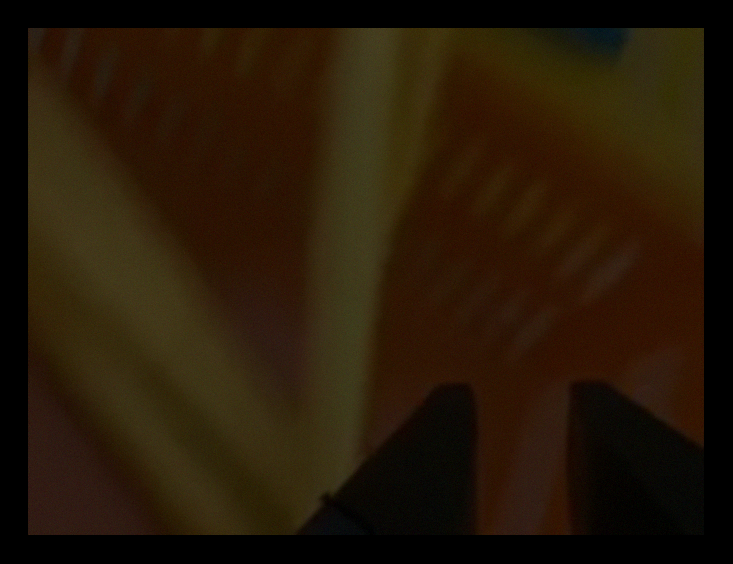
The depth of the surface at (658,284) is 17cm.
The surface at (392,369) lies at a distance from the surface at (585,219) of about 5cm.
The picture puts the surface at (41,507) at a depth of 15cm.
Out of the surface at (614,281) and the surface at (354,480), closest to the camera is the surface at (354,480).
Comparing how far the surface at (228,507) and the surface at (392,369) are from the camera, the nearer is the surface at (228,507).
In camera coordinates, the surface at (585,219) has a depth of 17cm.
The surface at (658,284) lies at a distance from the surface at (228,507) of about 9cm.
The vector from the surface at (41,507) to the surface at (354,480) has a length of 9cm.
